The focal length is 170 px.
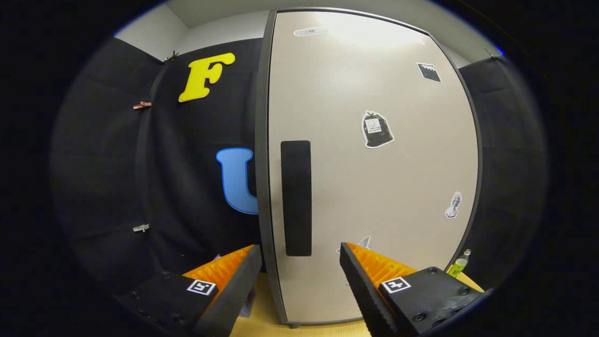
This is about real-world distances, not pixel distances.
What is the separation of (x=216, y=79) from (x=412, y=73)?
761 mm

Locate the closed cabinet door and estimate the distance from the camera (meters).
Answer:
[380, 187], 0.194 meters

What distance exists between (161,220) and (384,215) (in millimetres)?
876

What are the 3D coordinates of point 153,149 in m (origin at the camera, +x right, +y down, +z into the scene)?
(-0.678, -0.111, 0.584)

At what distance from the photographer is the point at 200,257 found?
61.5 cm

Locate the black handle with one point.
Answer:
[296, 198]

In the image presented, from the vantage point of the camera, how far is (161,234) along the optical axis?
57.0cm

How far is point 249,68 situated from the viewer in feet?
2.068

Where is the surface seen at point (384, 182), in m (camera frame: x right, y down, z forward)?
(0.104, 0.019, 0.194)

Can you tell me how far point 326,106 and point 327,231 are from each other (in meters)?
0.175

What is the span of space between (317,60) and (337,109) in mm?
91

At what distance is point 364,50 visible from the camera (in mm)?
186

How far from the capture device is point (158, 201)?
1.908 feet

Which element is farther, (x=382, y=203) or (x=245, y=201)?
(x=245, y=201)

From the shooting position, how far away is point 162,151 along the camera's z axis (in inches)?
23.59

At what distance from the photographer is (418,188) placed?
191mm

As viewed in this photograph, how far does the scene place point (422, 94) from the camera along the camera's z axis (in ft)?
0.605

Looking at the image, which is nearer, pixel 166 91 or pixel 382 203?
pixel 382 203

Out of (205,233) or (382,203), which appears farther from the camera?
(205,233)
